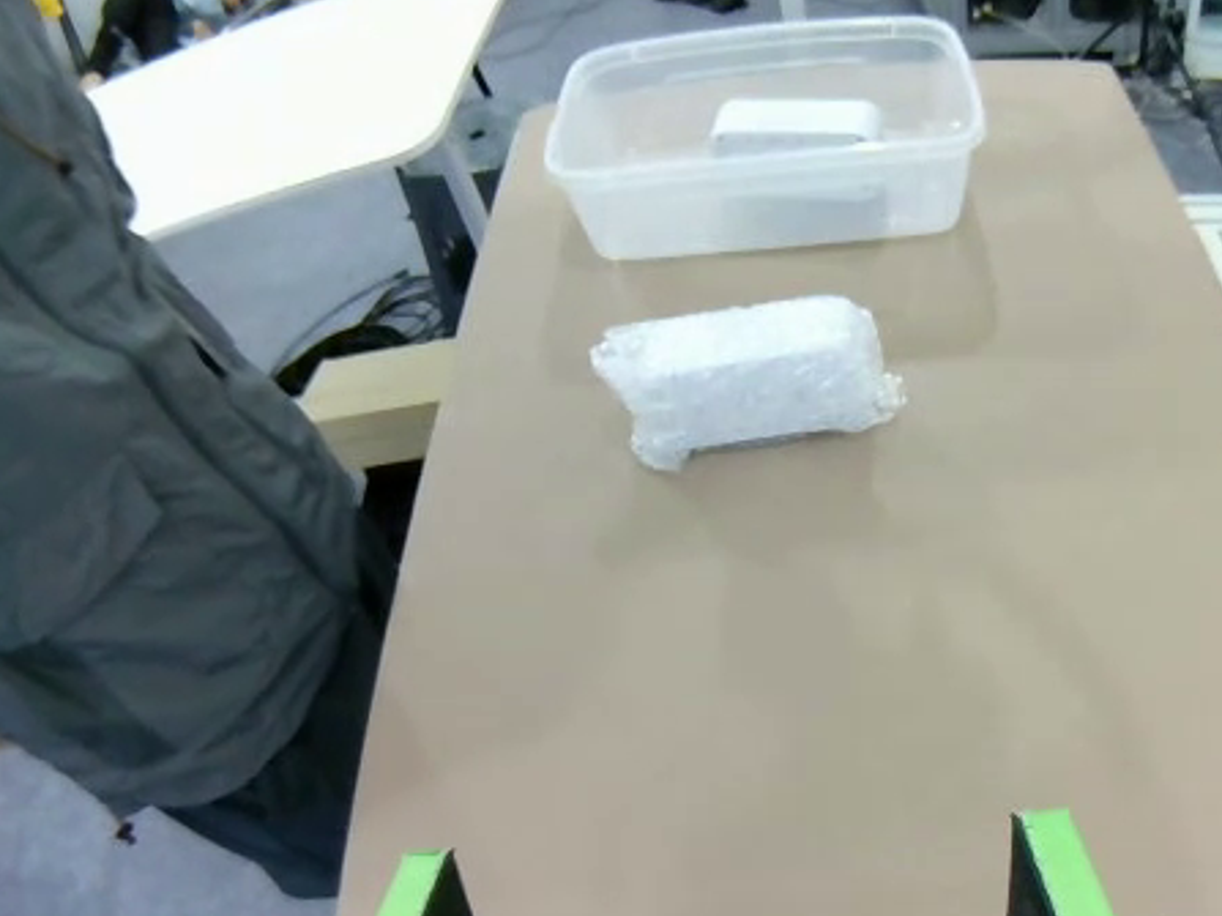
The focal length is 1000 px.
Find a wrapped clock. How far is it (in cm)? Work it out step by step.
Pixel: (747, 373)
Opposite edges: (622, 403), (881, 348)
Apparent size = sqrt((881 - 622)**2 + (403 - 348)**2) = 265 px
Real size ~ 16.3 cm
Depth = focal length * real size / apparent size = 1000 * 16.3 / 265 = 61.5 cm
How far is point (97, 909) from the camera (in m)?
1.474
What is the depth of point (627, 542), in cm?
62.1
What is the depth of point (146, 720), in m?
0.568
